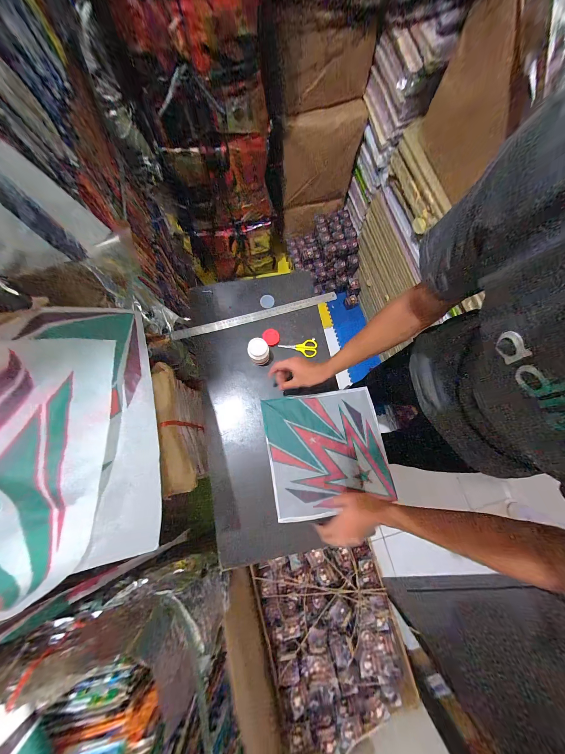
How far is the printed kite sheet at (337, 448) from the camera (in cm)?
65.9
